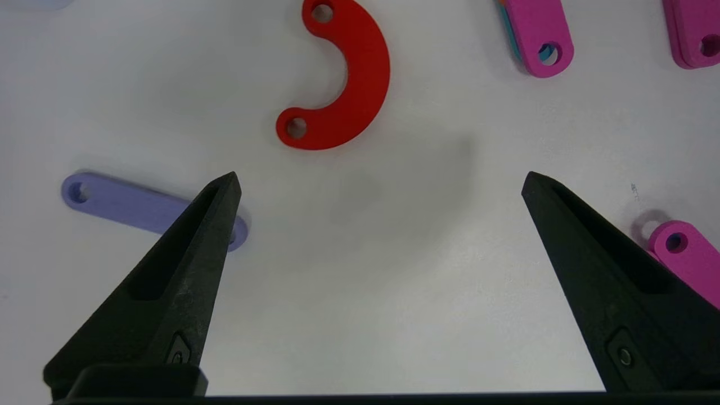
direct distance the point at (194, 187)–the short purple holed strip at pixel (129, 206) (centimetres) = 3
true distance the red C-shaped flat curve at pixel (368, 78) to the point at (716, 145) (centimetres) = 16
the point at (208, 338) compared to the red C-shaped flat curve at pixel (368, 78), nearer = red C-shaped flat curve at pixel (368, 78)
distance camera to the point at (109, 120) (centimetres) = 17
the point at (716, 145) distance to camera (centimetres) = 16
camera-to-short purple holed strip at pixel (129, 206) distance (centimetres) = 17
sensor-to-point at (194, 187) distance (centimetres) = 17
